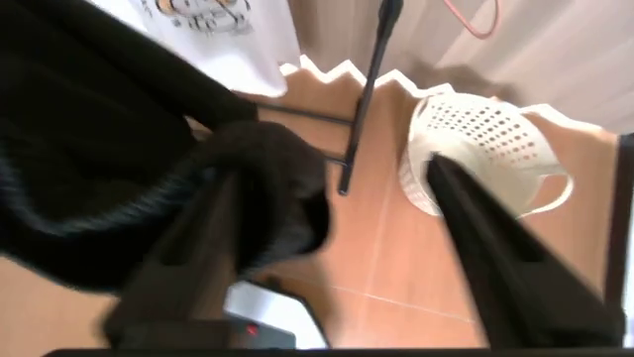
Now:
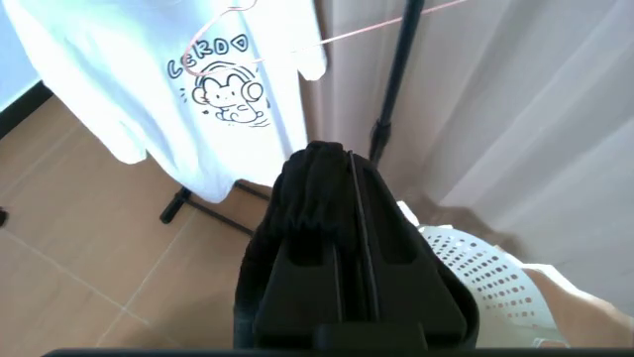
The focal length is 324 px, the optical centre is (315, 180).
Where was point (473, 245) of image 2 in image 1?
[473, 104]
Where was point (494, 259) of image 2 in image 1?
[497, 113]
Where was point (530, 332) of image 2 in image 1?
[533, 172]
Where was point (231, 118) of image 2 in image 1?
[208, 28]
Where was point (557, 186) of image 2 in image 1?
[563, 23]
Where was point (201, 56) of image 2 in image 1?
out of view
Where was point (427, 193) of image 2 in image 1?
[423, 58]
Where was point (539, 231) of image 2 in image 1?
[538, 74]
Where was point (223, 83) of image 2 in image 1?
out of view
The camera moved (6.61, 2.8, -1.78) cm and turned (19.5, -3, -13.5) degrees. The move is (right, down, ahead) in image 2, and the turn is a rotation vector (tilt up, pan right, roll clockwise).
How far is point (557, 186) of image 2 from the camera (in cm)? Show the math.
In image 1: (563, 23)
Lens distortion: small
Corrected for the turn = (563, 23) rotated by (-19.5, 3, 13.5) degrees = (589, 199)
Parallax in x = 589 - 557 = 32 px
Pixels from centre = 589 - 315 = 274 px
Depth = (focal length * move right - pixels from centre * move ahead) / parallax = (324 * 6.61 - 274 * (-1.78)) / 32 = (2141.64 - (-487.72)) / 32 = 2629.36 / 32 = 82.2 cm
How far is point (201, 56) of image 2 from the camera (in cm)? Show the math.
In image 1: out of view, so can't triangulate
Estimated depth ~ 62.3 cm
